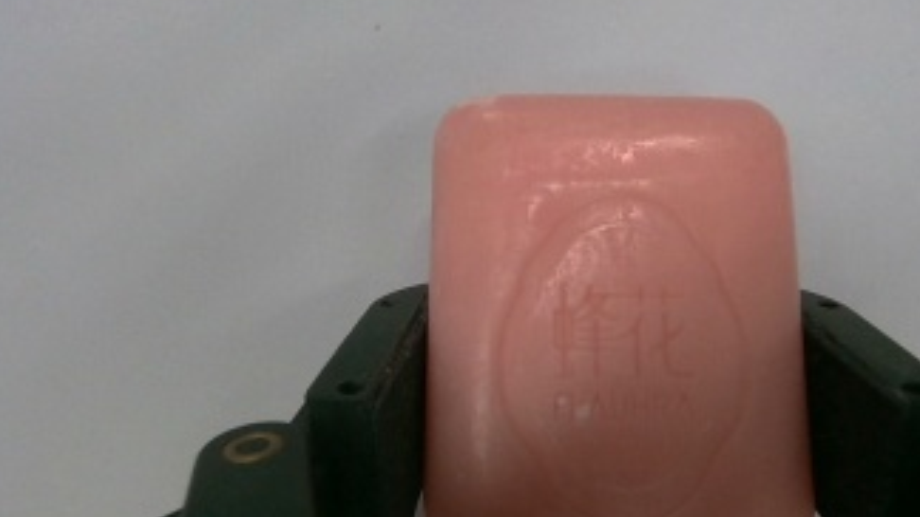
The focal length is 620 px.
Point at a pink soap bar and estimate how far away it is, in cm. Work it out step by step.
Position in the image: (617, 487)
Edges: (430, 366), (802, 366)
Apparent size = 802 - 430 = 372 px
Physical size: about 5.0 cm
Depth = focal length * physical size / apparent size = 620 * 5.0 / 372 = 8.3 cm
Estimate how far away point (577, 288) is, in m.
0.079
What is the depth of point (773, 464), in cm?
8.0
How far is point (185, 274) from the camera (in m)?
0.111
